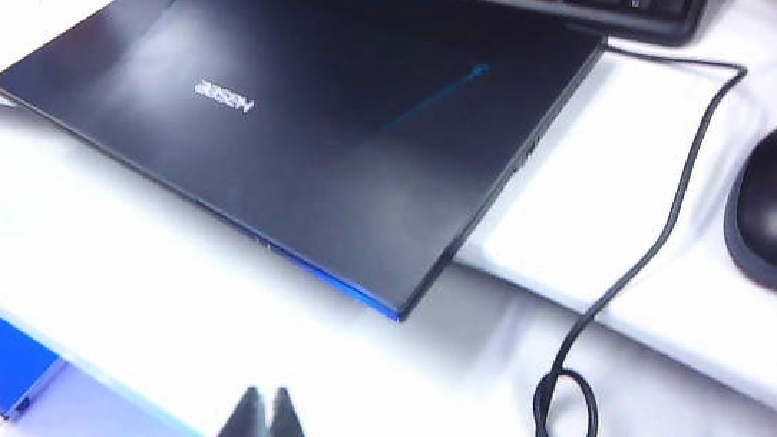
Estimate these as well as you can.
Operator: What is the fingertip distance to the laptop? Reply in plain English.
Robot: From the end effector fingertips to the laptop it is 29.8 cm.
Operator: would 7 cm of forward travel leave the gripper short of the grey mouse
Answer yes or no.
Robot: Yes.
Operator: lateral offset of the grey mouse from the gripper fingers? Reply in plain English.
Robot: Seen from the wrist camera, the grey mouse is offset from the fingertips by 19.5 cm to the right.
